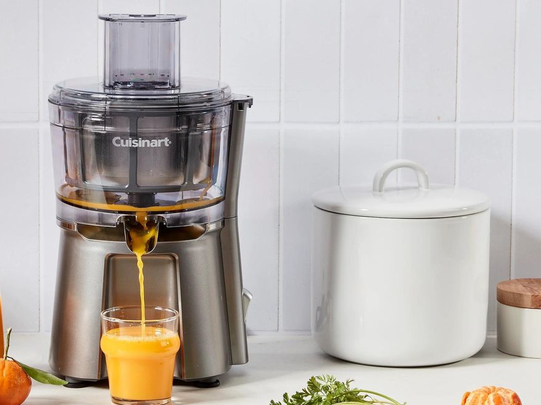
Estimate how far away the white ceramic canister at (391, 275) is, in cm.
219.7
